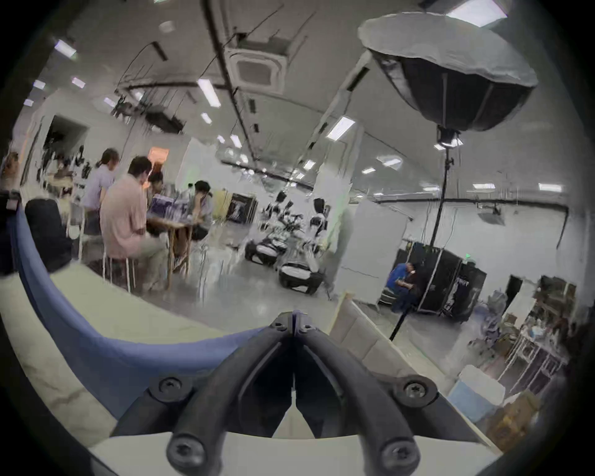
Distance from pixel 182,274 to pixel 307,227 in feet? A rough figure will do. Leave out the unit. 7
Verify: pixel 307,227 has smaller depth from the camera than pixel 264,318. no
Would you say pixel 182,274 is behind pixel 319,92, depth-wise, from the camera's view? no
